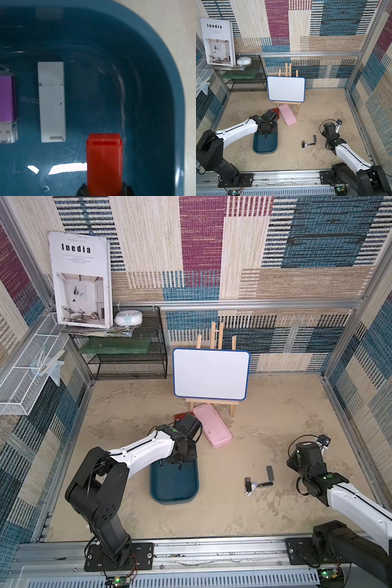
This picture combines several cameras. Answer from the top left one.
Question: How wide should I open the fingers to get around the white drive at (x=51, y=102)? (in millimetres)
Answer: 18 mm

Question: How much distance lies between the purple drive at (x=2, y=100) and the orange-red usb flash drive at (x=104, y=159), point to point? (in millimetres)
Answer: 90 mm

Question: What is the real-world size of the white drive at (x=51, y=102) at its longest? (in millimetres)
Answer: 56 mm

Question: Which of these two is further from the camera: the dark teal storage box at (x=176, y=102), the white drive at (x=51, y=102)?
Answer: The white drive

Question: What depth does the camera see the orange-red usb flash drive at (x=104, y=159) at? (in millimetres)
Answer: 81 mm

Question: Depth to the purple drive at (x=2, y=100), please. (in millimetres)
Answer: 129 mm

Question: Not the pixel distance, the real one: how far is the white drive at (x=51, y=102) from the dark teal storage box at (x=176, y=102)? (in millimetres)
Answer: 88 mm

